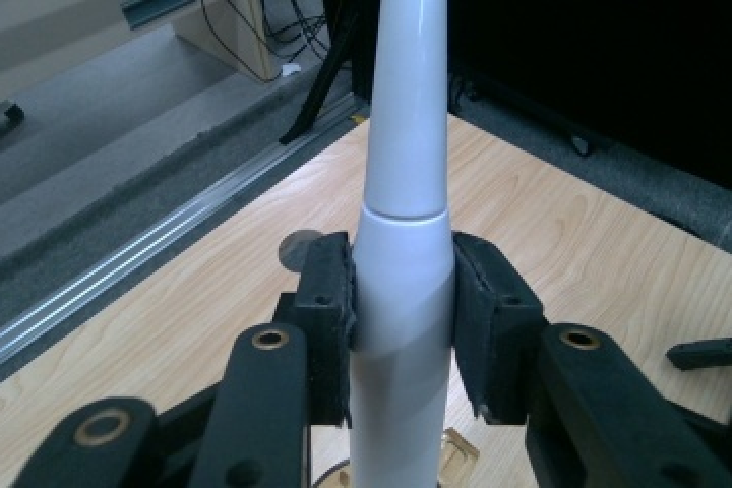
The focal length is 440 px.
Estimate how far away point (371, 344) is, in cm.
9.5
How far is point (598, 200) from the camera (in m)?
0.429
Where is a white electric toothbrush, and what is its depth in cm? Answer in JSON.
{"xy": [403, 245], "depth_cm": 8.6}
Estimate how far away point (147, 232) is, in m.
1.154
